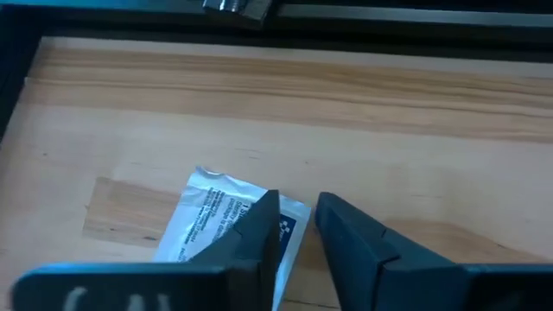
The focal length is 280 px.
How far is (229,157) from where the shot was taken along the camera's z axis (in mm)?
97

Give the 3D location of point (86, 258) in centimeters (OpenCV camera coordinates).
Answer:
(-6.6, 3.5, 9.5)

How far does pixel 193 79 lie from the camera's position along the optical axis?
0.349 ft

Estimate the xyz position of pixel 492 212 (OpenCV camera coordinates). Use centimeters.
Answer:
(6.6, 1.6, 8.5)

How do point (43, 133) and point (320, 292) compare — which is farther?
point (43, 133)

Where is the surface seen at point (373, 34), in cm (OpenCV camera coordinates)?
(3.5, -4.6, 10.2)

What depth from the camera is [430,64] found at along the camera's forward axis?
3.87 inches

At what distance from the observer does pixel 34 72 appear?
0.12 meters

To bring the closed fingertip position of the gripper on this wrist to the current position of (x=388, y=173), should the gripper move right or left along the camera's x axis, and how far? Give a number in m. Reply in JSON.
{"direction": "right", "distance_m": 0.025}

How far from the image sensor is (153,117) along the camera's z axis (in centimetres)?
10.5

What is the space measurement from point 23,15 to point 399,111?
0.523 ft

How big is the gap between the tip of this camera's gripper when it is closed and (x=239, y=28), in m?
0.07

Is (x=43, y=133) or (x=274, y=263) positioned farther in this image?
(x=43, y=133)

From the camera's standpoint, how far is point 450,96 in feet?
0.31

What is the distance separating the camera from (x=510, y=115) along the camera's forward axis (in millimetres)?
91

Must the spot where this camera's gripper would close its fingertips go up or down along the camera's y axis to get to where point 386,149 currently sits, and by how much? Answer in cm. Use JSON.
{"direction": "up", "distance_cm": 2.2}

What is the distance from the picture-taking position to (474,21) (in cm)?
9.9

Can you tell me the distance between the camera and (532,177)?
0.09 metres

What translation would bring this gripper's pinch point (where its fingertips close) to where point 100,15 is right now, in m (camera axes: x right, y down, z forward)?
(-0.084, -0.078, 0.006)

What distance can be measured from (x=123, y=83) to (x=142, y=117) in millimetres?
18

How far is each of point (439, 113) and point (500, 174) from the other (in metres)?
0.03

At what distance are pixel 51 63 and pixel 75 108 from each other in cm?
2.6

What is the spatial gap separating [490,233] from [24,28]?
19.4 cm

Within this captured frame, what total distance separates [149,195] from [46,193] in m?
0.04

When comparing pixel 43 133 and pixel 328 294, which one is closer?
pixel 328 294
